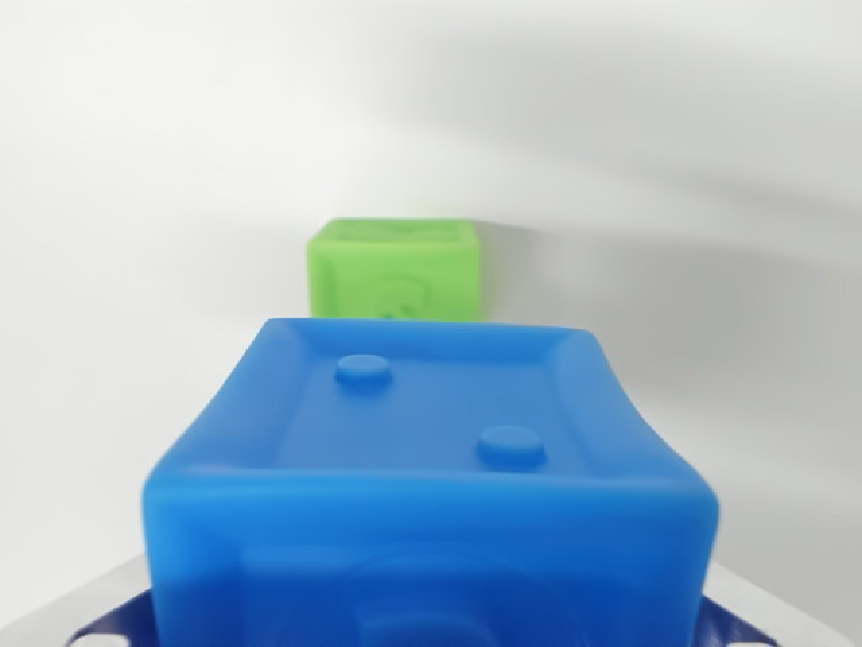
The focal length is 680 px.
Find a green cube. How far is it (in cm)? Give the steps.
Position in the image: (372, 268)
Edge pixels: (309, 270), (480, 270)
Size in pixels = 480 - 309 = 171 px
Physical size ≈ 5.3 cm
Distance from the camera = focal length * physical size / size in pixels = 680 * 5.3 / 171 = 21.1 cm
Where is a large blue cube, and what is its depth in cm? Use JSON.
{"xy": [345, 512], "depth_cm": 6.8}
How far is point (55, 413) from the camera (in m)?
0.28
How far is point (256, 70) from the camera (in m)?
0.24
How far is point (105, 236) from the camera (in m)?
0.26
